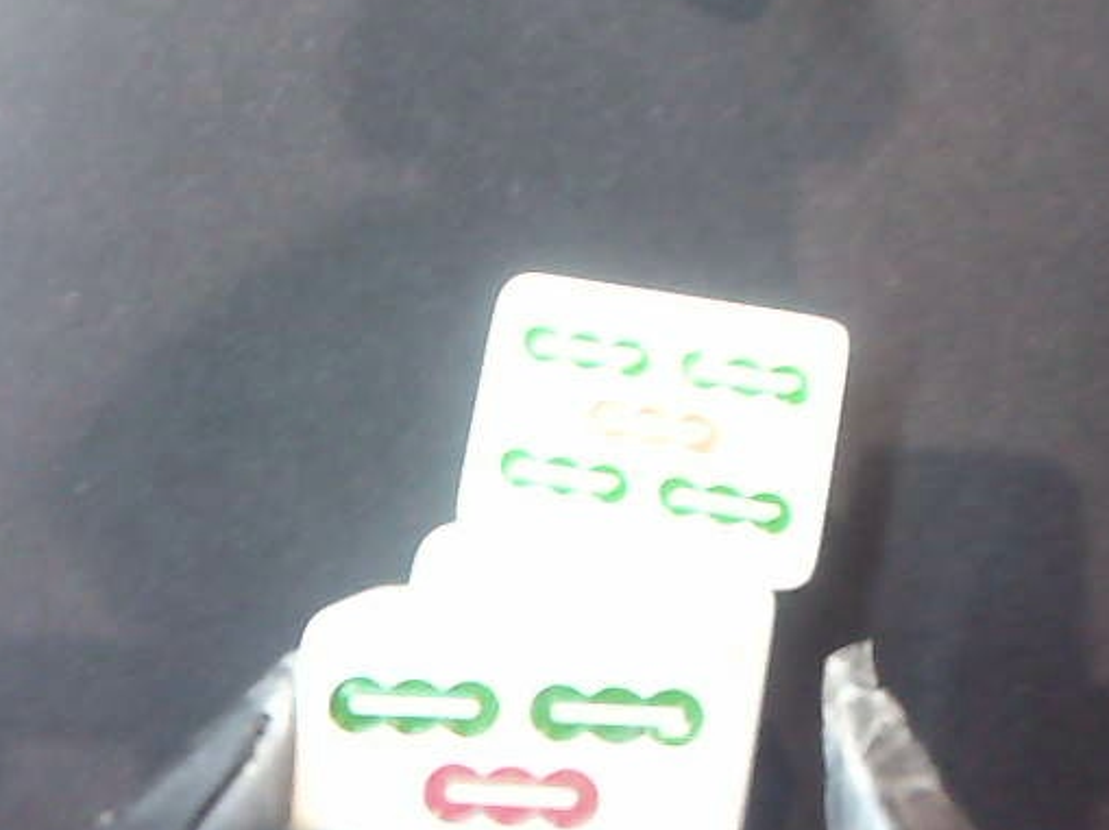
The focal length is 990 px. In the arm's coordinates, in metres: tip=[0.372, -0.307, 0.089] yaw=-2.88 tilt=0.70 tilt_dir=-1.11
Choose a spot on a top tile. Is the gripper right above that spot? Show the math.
Top tile: pixel (534, 715)
Spot straight below the gripper: (564, 710)
Gap right in the picture ≈ -0.003 m
Gap up in the picture ≈ -0.001 m
Picture right, in the arm's axes = (cos(yaw), sin(yaw)) = (cos(-2.88), sin(-2.88)) = (-0.966, -0.259)
Picture up, in the arm's axes = (-sin(yaw), cos(yaw)) = (0.259, -0.966)
Move = gap right · picture right + gap up · picture up = -0.003 · (-0.966, -0.259) + (-0.001) · (0.259, -0.966) = (0.003, 0.002) m
Target = tip + move = (0.372, -0.307) + (0.003, 0.002) = (0.375, -0.305) m
Length of the move = √(0.003² + 0.002²) = 0.004 m
Lined up (within 0.02 m)? 0.004 < 0.02, so yes
